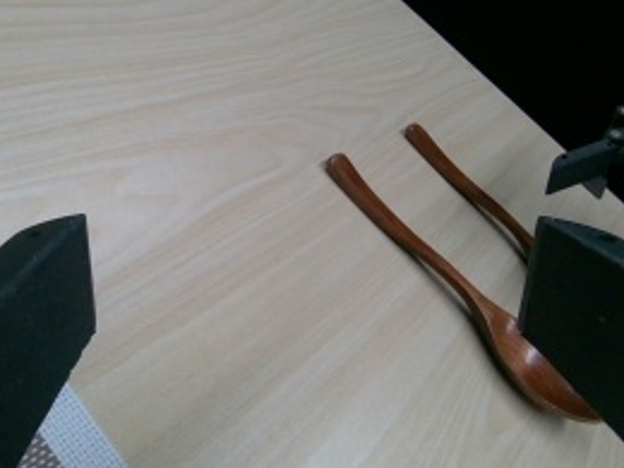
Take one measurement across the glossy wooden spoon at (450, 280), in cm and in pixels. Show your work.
Physical span ≈ 17.2 cm
Opposite edges: (339, 154), (572, 418)
Span in pixels = sqrt((572 - 339)^2 + (418 - 154)^2) = 352 px
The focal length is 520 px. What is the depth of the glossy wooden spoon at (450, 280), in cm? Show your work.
Distance from the camera = focal length * physical span / span in pixels = 520 * 17.2 / 352 = 25.4 cm
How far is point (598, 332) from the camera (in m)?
0.079
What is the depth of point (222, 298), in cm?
20.9
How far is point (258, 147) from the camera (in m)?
0.280
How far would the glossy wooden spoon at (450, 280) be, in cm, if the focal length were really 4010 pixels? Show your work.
Distance from the camera = focal length * physical span / span in pixels = 4010 * 17.2 / 352 = 195.9 cm
